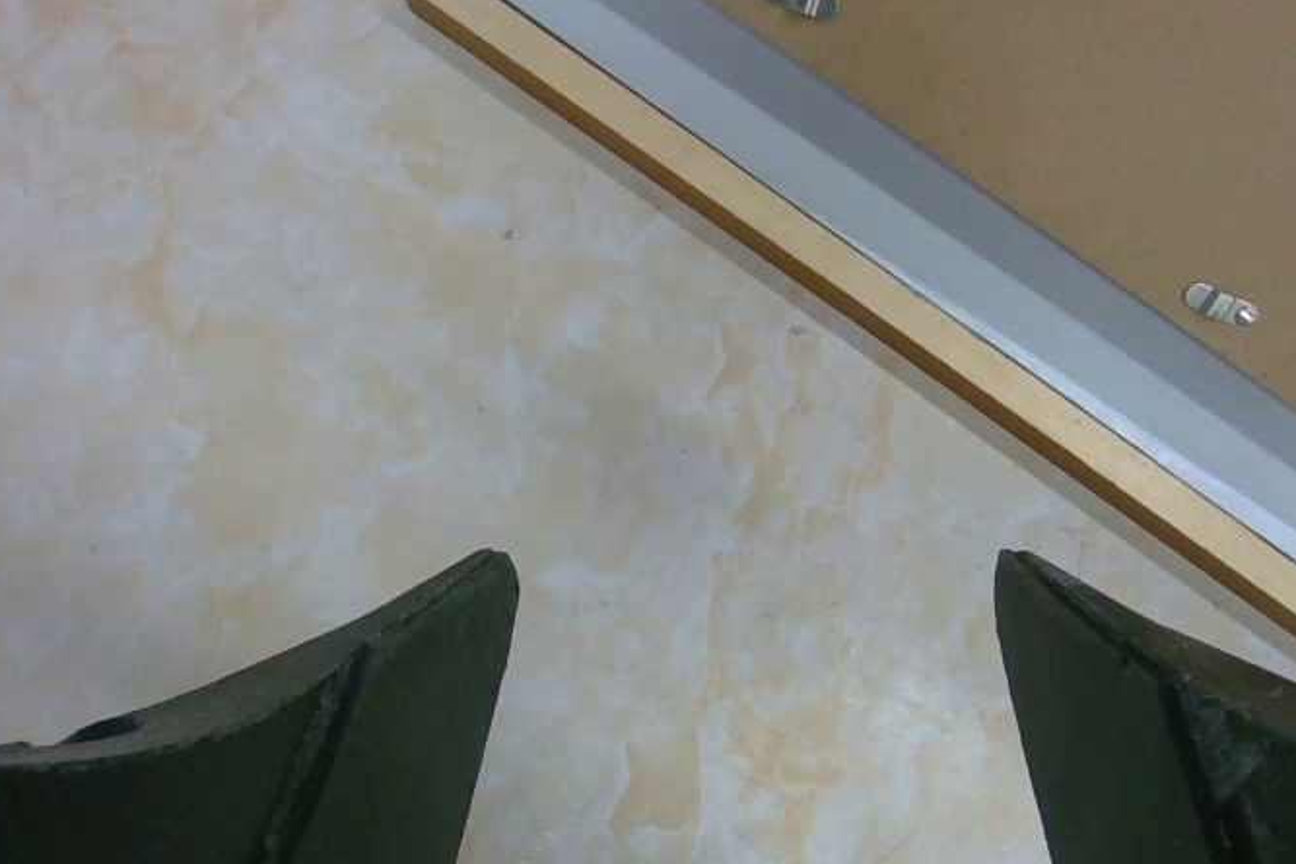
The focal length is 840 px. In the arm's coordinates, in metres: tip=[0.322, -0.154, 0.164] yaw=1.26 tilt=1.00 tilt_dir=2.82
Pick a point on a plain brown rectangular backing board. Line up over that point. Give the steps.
Plain brown rectangular backing board: at (1285, 150)
Where the gripper would land: (740, 573)
Gap right in the picture ≈ 0.144 m
Gap up in the picture ≈ 0.112 m
Picture right, in the arm's axes = (cos(yaw), sin(yaw)) = (cos(1.26), sin(1.26)) = (0.306, 0.952)
Picture up, in the arm's axes = (-sin(yaw), cos(yaw)) = (-0.952, 0.306)
Move = gap right · picture right + gap up · picture up = 0.144 · (0.306, 0.952) + 0.112 · (-0.952, 0.306) = (-0.063, 0.171) m
Goal = tip + move = (0.322, -0.154) + (-0.063, 0.171) = (0.259, 0.017) m
Distance to move = √((-0.063)² + 0.171²) = 0.182 m
Lined up before moving (within 0.02 m)? 0.182 ≥ 0.02, so no
